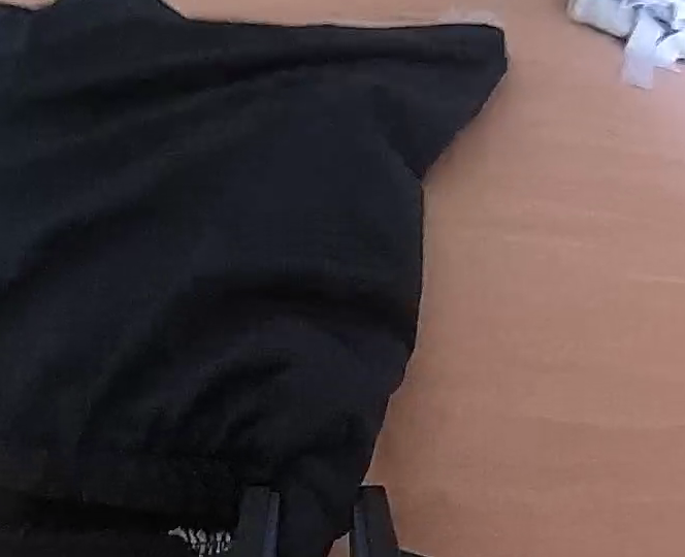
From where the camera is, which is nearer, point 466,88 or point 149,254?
point 149,254

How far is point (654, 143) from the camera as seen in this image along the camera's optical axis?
217 mm

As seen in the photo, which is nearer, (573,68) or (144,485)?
(144,485)

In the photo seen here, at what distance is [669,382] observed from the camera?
155 mm

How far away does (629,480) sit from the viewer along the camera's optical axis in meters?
0.141

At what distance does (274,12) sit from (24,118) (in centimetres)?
11.5

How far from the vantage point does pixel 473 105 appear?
22.0 cm

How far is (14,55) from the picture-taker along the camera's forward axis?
0.237 meters

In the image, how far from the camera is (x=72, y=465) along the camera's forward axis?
0.475ft

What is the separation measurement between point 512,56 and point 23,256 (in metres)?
0.199

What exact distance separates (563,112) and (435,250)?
0.289 ft

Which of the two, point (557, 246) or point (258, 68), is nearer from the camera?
point (557, 246)

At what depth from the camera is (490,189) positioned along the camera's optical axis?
20.0 cm

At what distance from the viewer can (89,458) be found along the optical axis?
14.6 centimetres

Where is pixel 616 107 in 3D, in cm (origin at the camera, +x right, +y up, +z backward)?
(10.7, 6.8, -22.9)

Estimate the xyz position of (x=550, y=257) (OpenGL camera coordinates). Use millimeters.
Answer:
(61, 7, -182)

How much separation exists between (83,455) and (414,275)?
98mm

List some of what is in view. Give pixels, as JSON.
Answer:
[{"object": "small white label", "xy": [201, 539]}]
